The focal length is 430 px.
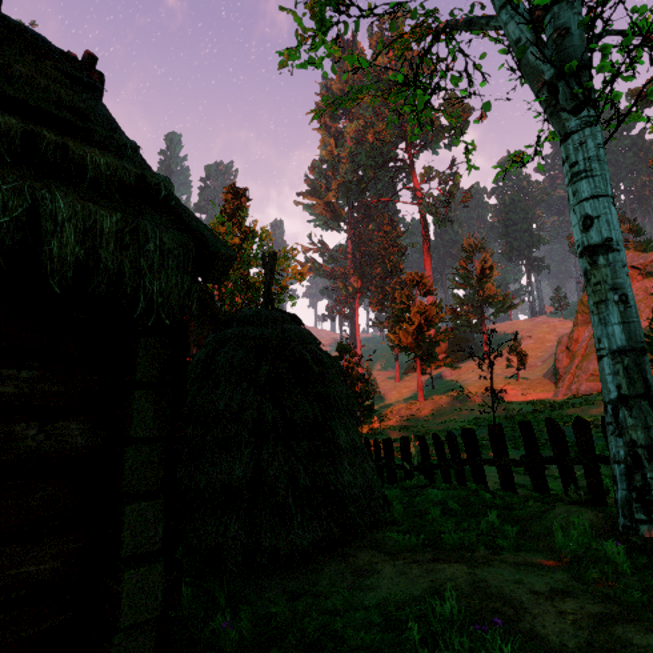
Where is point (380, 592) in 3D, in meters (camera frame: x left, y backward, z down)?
(-0.45, -3.85, 2.29)

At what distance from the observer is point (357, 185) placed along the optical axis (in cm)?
7204

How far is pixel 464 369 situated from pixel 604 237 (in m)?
49.8

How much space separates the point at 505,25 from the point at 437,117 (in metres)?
63.2

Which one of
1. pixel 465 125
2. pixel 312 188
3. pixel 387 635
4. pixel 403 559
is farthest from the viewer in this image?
pixel 312 188

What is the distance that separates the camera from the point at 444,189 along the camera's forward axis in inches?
2404

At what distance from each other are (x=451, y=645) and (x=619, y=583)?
1982mm

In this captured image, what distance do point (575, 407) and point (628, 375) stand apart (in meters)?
24.0

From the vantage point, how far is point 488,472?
48.0ft

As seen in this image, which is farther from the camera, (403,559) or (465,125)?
(465,125)

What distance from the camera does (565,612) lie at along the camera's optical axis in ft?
11.1

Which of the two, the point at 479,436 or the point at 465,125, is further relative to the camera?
the point at 465,125

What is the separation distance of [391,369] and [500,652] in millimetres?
72344

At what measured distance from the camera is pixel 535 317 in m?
74.8

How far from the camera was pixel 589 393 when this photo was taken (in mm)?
28556

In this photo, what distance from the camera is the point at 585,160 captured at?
6354 millimetres

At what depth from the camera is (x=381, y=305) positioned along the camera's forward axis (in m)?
64.0

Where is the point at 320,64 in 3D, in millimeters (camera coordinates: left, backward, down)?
(152, -8929, -5640)

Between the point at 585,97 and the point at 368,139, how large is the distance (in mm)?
63419

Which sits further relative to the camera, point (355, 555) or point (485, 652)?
point (355, 555)

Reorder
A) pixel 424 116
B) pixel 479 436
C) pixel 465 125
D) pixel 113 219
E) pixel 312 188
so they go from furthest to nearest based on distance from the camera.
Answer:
pixel 312 188 > pixel 465 125 > pixel 479 436 > pixel 424 116 > pixel 113 219

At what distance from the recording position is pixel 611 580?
12.5 ft

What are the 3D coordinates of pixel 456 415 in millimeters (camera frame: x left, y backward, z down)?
(-8797, -30642, 6011)
